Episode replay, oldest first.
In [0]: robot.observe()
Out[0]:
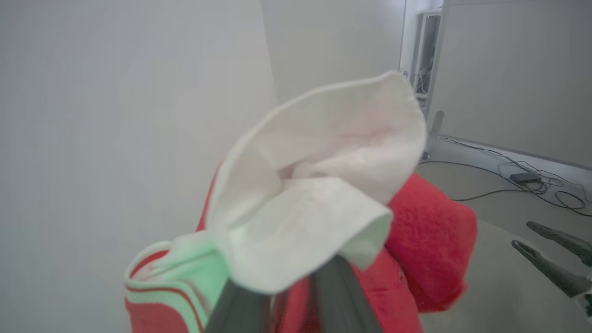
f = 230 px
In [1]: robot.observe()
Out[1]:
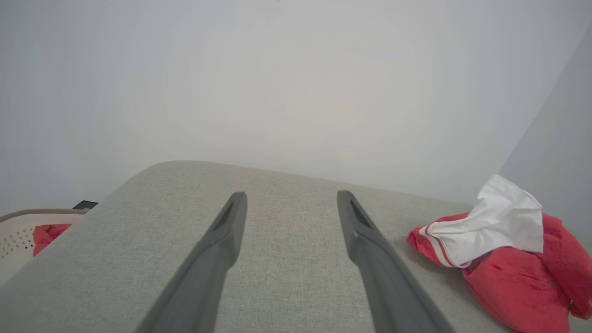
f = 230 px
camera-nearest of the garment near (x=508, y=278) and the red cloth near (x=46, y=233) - The garment
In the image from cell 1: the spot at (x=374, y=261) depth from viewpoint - 6.9 centimetres
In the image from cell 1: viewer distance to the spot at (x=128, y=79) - 54.5 centimetres
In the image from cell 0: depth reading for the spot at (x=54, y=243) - 31.7 centimetres
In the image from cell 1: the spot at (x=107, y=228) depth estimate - 29.2 centimetres
